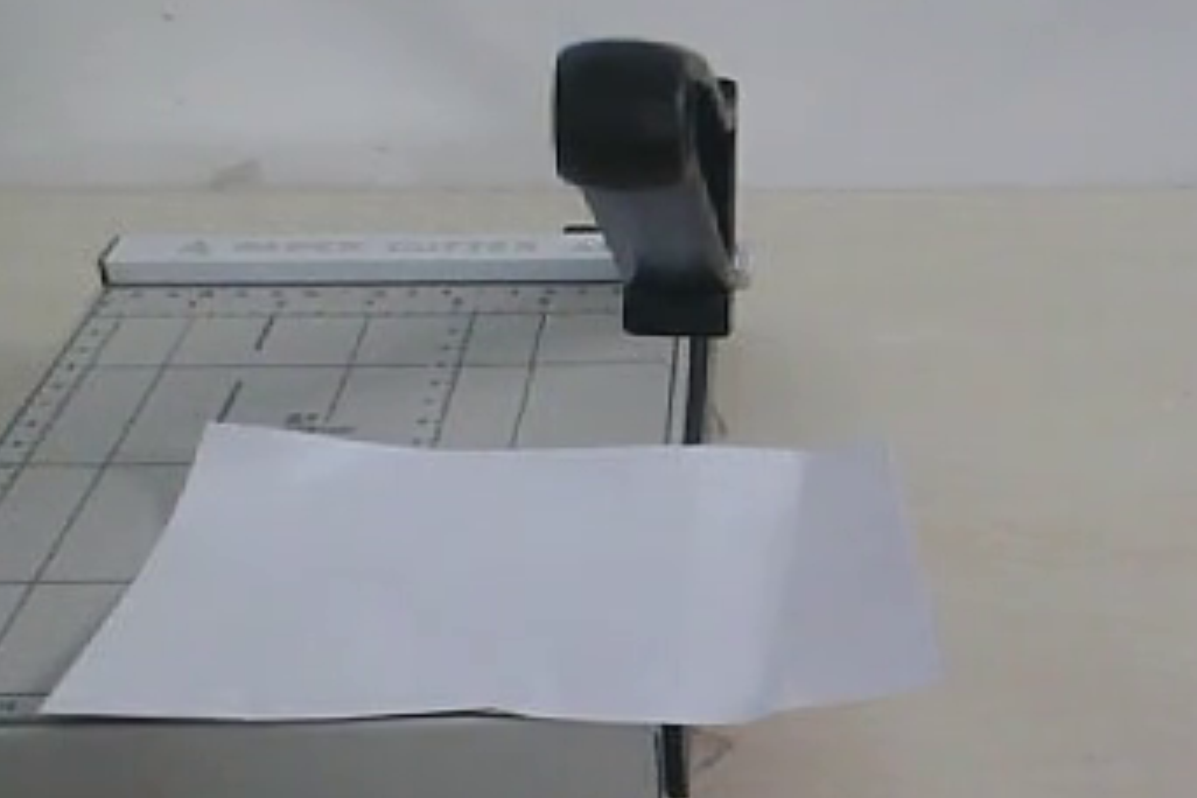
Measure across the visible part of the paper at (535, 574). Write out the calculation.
Physical size ≈ 18.0 cm
Edge pixels: (142, 571), (919, 578)
Size in pixels = √((919 − 142)² + (578 − 571)²) = 777 px
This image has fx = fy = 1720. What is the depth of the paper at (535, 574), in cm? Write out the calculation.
Depth = focal length × physical size ÷ size in pixels = 1720 × 18.0 ÷ 777 = 39.8 cm
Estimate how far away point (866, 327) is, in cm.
58.3
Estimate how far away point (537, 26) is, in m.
0.64
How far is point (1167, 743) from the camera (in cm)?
41.2
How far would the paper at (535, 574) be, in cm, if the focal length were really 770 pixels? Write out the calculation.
Depth = focal length × physical size ÷ size in pixels = 770 × 18.0 ÷ 777 = 17.8 cm
